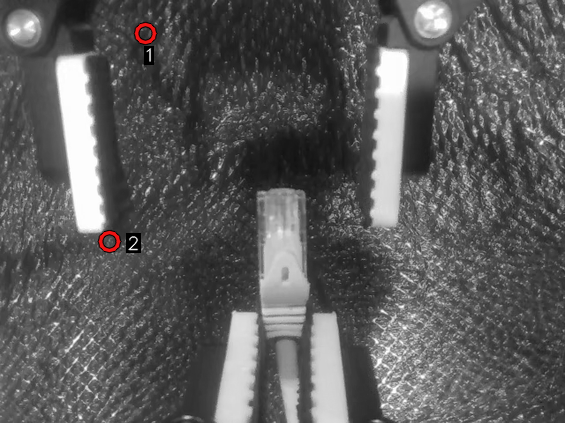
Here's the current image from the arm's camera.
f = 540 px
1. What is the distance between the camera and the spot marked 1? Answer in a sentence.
The depth is 14.9 inches.
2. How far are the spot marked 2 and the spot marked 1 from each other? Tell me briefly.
About 5.8 inches, straight-line.
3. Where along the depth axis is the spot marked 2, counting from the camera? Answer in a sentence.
Its depth is about 14.6 inches.
